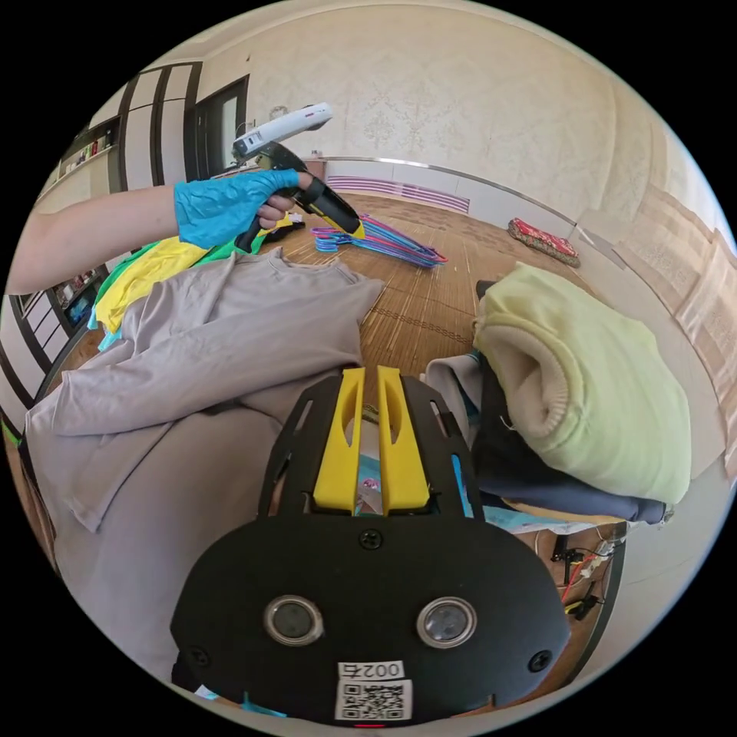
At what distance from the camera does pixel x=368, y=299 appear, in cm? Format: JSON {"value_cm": 42.9}
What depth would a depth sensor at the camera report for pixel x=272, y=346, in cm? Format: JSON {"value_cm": 29.7}
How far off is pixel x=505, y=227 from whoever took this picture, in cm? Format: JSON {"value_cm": 166.1}
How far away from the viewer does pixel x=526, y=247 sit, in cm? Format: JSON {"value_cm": 127.3}
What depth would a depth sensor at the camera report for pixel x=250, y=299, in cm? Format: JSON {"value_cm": 37.9}
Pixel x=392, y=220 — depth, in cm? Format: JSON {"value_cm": 103.5}
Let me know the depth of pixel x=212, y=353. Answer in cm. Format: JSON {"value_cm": 27.4}
